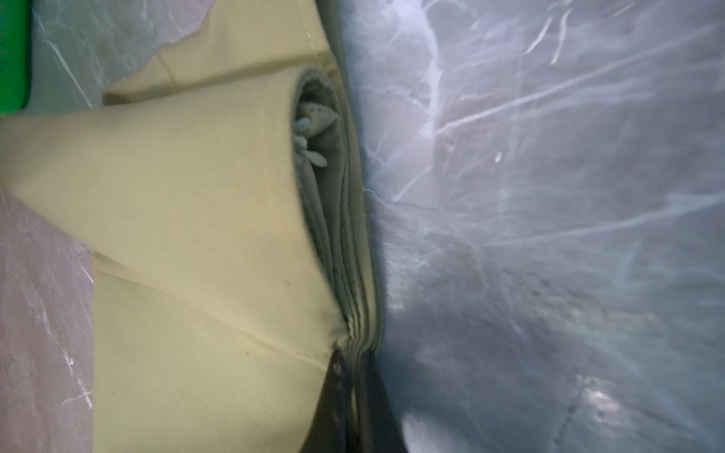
Which object, the spot at (510, 162) or the spot at (296, 50), has more distance to the camera? Return JSON.

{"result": "spot at (296, 50)"}

I need to know: is the spot at (540, 251) over 0.15 metres from the camera? Return JSON.

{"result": false}

If I drew a straight line from the spot at (421, 247) to the spot at (510, 162), how long would it be, in m? Return JSON.

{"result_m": 0.037}

